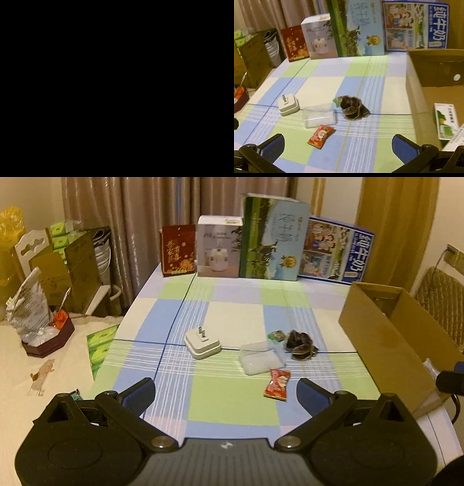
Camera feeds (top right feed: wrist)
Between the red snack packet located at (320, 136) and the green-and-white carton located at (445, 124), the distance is 0.299 meters.
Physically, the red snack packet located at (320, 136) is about 0.064 meters in length.
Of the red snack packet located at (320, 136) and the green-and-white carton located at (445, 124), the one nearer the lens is the green-and-white carton.
